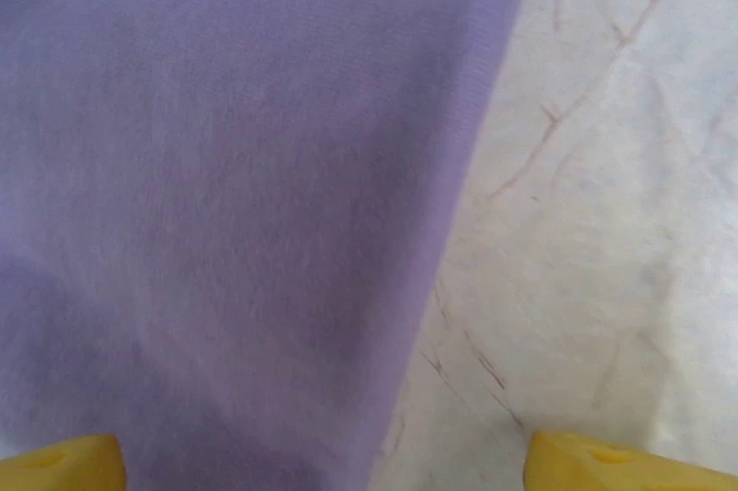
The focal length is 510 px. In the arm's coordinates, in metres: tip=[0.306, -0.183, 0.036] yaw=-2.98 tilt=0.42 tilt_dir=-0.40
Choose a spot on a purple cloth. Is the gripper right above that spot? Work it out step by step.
Purple cloth: pixel (190, 166)
Going straight down, the gripper lands at: (345, 426)
Gap right in the image: about -0.033 m
Gap up in the image: about 0.053 m
Image right, in the arm's axes = (cos(yaw), sin(yaw)) = (cos(-2.98), sin(-2.98)) = (-0.987, -0.161)
Image up, in the arm's axes = (-sin(yaw), cos(yaw)) = (0.161, -0.987)
Move = gap right * image right + gap up * image up = -0.033 * (-0.987, -0.161) + 0.053 * (0.161, -0.987) = (0.041, -0.047) m
Goal = tip + move = (0.306, -0.183) + (0.041, -0.047) = (0.347, -0.230) m
Length of the move = sqrt(0.041^2 + (-0.047)^2) = 0.062 m
Lined up (within 0.02 m)? 0.062 >= 0.02, so no
